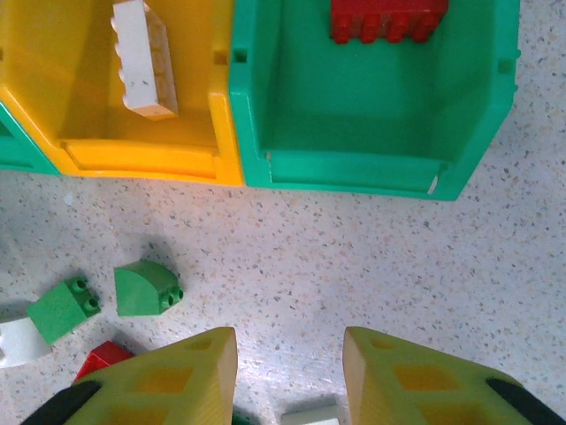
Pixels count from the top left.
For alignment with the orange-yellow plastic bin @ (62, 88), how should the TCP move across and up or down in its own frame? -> left: 13.4cm, up: 5.0cm
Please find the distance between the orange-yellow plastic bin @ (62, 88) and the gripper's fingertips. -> 20.5cm
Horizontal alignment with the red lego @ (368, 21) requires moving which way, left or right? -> right
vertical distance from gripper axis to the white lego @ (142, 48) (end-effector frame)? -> up: 7.1cm
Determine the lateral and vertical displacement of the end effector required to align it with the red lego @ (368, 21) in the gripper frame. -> right: 4.6cm, up: 8.5cm
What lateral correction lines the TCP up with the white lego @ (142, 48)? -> left: 8.7cm
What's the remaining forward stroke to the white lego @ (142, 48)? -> 16.0cm
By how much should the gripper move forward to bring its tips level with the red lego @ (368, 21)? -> 15.6cm
